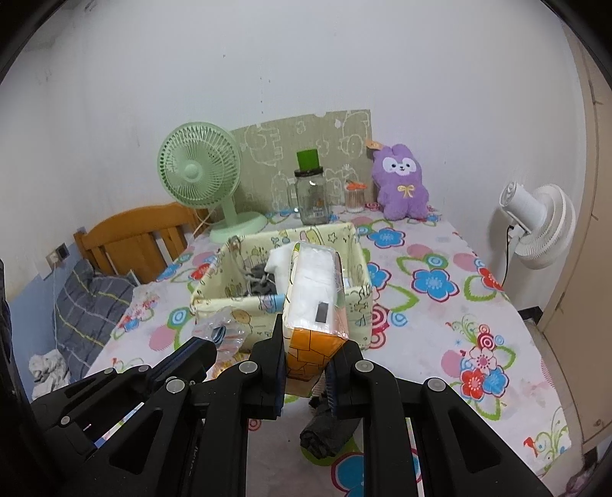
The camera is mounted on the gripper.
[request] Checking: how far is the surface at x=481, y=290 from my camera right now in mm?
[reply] ~292 millimeters
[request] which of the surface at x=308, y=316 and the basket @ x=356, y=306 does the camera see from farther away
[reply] the basket @ x=356, y=306
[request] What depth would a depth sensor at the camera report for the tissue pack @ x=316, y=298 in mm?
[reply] ~90 millimeters
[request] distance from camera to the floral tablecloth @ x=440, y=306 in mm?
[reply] ~291 millimeters
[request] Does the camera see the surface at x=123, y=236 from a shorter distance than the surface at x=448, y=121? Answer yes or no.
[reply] no
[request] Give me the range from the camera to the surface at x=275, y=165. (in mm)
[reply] ~654 millimeters
